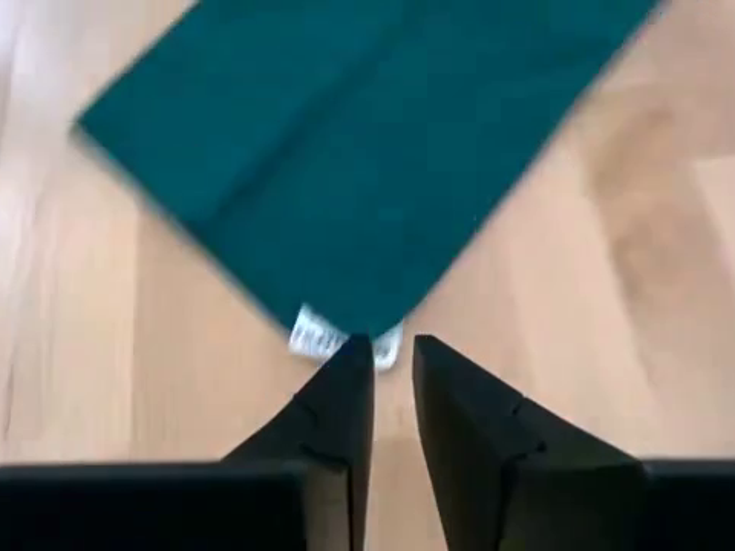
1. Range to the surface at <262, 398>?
0.231 m
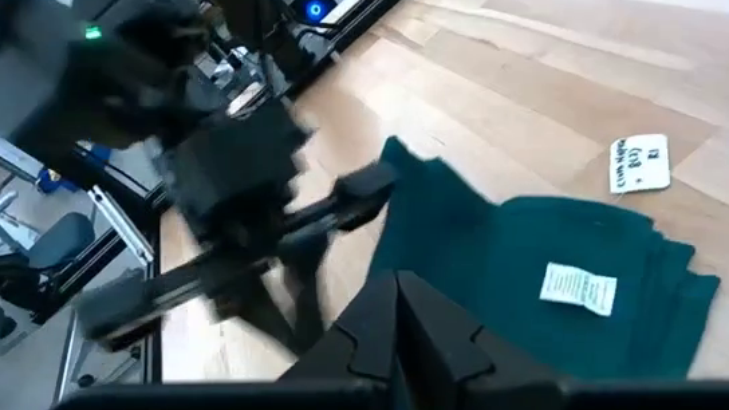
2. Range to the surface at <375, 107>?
0.553 m
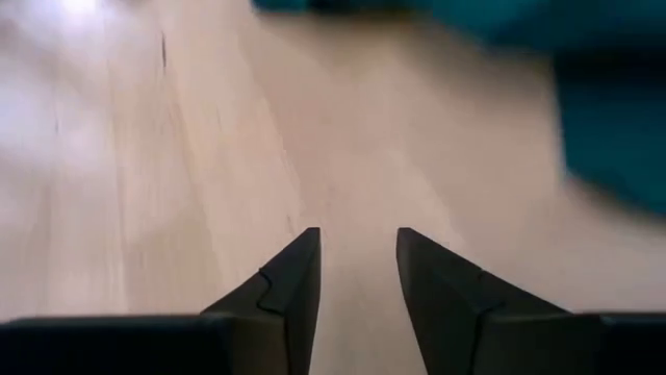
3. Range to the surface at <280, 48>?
0.193 m
